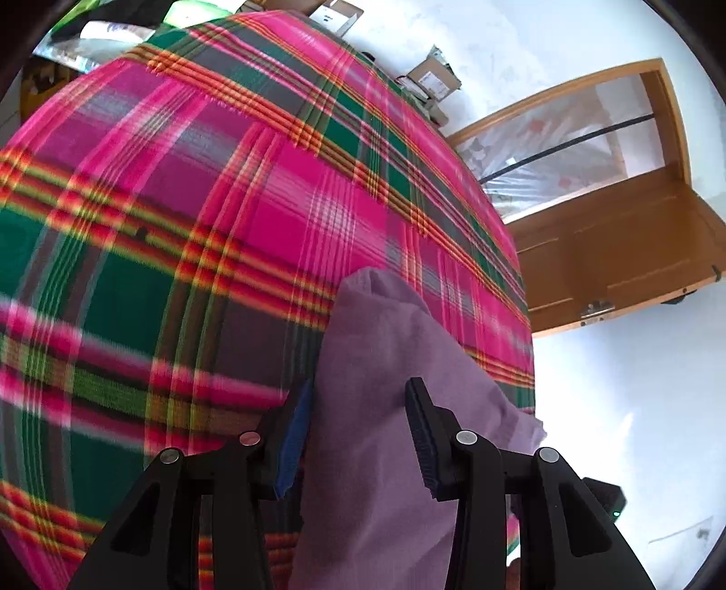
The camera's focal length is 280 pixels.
The estimated depth of the purple garment seen at 372,327 from the camera is thirteen centimetres.
The spot at 391,363 appears at a camera distance of thirteen centimetres.
In this photo, of the spot at 564,362 and the spot at 178,154, the one closer to the camera is the spot at 178,154.
Between the spot at 272,212 and the spot at 181,497, the object deeper in the scene is the spot at 272,212.
Along the optical axis, the spot at 566,267 is offset behind the spot at 395,218 by ninety-three centimetres.
The vector from the spot at 391,363 to the purple garment seen at 372,327 has a length of two centimetres.
